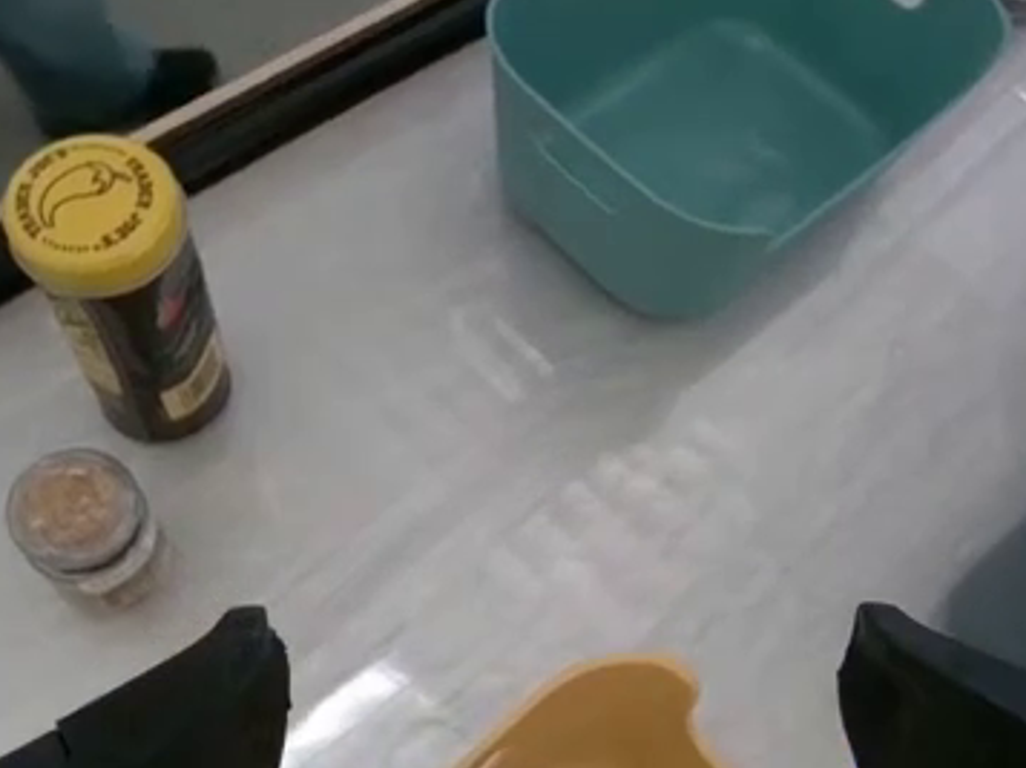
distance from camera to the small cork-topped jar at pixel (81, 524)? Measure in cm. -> I'd say 28.2 cm.
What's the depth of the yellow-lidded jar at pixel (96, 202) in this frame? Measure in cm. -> Around 26.3 cm.
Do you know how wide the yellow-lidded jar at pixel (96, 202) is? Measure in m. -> Close to 0.047 m.
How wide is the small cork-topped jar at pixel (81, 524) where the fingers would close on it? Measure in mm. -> 38 mm wide.
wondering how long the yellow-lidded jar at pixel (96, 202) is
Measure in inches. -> My estimate is 4.3 in.
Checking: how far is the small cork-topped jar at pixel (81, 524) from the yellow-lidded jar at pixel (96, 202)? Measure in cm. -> Close to 9.5 cm.
